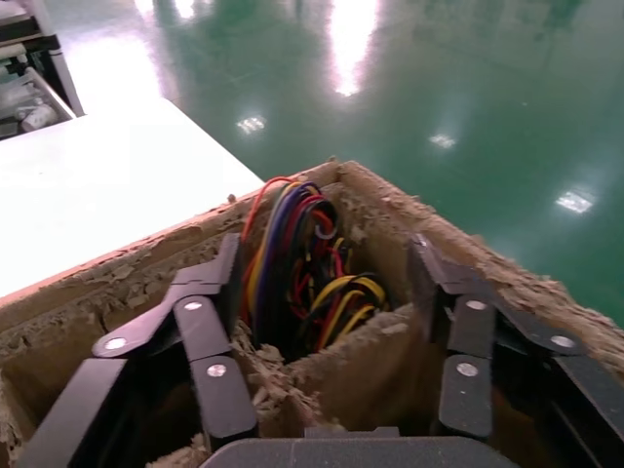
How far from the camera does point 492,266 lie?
0.191m

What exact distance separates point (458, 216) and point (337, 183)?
4.805 ft

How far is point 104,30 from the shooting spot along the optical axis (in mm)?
2867

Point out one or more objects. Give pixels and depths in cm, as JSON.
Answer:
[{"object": "power supply", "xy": [309, 273], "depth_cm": 22.8}, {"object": "frayed divider", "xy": [368, 341], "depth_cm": 18.8}]

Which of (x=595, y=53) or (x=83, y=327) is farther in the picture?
(x=595, y=53)

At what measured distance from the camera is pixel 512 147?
6.346 ft

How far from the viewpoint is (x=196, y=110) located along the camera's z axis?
83.62 inches

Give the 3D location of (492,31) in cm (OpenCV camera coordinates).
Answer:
(123.0, -137.9, 293.5)

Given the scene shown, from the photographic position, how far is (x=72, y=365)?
0.620ft

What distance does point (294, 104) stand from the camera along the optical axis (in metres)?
2.182

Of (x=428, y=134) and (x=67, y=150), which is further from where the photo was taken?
(x=428, y=134)

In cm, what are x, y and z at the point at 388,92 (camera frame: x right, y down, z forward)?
(40.6, -75.6, 228.7)

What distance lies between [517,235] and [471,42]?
1781 mm

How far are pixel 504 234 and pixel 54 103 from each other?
5.256 feet

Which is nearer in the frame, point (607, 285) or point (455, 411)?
point (455, 411)

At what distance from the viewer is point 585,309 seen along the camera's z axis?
6.80 inches

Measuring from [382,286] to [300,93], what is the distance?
7.164ft

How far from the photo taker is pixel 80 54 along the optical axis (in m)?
2.584
